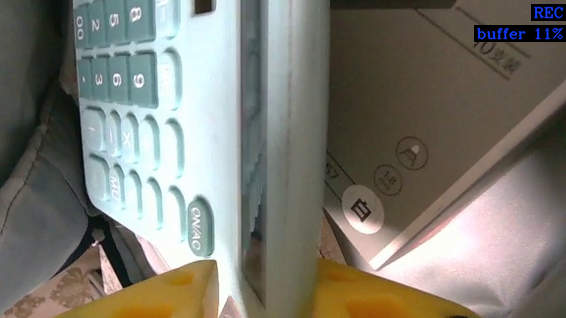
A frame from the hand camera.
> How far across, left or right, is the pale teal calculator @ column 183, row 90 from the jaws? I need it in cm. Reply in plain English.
Relative to the jaws, the side-to-side position of the pale teal calculator @ column 183, row 90 is 2.0 cm to the left.
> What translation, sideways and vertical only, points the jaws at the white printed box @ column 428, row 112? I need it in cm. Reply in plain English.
The planar move that aligns the end effector with the white printed box @ column 428, row 112 is 3.9 cm to the right and 3.8 cm up.
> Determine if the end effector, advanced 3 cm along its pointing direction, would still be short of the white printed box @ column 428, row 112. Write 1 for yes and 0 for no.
0
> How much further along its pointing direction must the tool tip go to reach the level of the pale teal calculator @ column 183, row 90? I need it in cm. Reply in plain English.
Along the tool axis, the pale teal calculator @ column 183, row 90 sits beyond the tool tip by 3.0 cm.
